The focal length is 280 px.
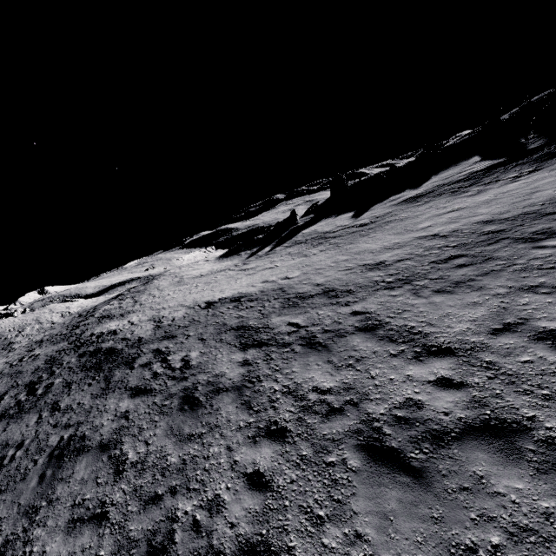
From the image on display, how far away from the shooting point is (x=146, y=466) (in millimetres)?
6633

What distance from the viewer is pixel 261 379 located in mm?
8055

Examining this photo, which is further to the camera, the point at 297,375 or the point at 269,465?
the point at 297,375

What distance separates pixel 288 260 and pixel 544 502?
19.2 m

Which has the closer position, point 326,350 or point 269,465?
point 269,465

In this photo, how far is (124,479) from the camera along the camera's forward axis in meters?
6.51

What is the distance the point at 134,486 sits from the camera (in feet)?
20.5

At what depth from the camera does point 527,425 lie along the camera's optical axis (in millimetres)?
4207

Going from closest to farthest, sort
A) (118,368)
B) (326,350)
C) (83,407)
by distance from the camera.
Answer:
(326,350), (83,407), (118,368)

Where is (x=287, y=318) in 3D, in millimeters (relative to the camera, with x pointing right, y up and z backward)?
(368, -1629, -11211)

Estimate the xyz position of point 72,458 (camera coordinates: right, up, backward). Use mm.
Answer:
(-5788, -5079, -7832)

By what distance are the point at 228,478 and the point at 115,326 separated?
17.1 meters

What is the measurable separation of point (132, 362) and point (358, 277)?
35.3 feet

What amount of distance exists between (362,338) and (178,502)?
226 inches

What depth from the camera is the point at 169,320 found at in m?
16.4

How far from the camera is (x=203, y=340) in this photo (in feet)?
39.4

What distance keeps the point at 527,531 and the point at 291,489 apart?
10.5 ft

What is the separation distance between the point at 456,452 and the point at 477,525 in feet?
3.11

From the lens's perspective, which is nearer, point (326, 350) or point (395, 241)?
point (326, 350)

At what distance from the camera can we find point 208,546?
4.50 meters

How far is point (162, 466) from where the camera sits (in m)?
6.46

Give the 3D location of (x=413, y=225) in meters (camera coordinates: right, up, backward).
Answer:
(8.70, 3.36, -17.78)

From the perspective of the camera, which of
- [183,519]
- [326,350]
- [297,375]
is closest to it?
[183,519]
